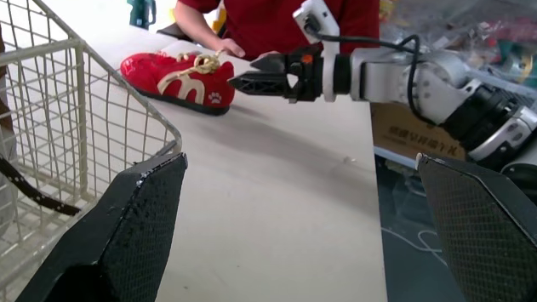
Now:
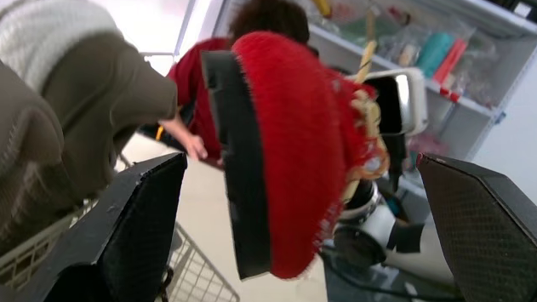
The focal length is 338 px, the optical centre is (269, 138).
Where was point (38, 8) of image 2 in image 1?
out of view
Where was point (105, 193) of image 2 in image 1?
on the gripper
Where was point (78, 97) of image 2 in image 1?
out of view
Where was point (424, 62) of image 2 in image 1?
out of view
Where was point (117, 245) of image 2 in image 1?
on the gripper
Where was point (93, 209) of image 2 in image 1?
on the gripper
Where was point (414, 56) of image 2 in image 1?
out of view
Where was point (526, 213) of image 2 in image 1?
on the gripper
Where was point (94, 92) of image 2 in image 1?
out of view
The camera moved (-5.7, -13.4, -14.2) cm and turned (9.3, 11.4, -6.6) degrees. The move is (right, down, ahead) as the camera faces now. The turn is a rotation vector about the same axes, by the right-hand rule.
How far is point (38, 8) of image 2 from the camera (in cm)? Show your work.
Match in image 1: out of view, so can't triangulate
Depth ≈ 20.2 cm
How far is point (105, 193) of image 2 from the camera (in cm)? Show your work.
Match in image 1: it moves with the camera, so can't triangulate
Depth ≈ 7.1 cm
